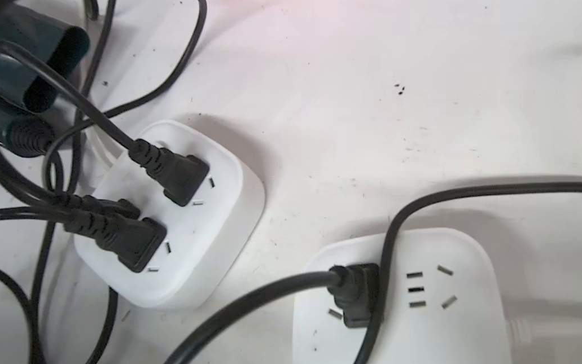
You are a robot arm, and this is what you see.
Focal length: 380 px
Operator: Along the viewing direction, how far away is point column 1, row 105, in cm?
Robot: 35.6 centimeters
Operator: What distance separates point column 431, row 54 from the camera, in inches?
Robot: 9.6 inches
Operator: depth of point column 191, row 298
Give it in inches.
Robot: 9.0 inches
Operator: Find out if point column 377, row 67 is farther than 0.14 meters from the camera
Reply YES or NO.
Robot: YES
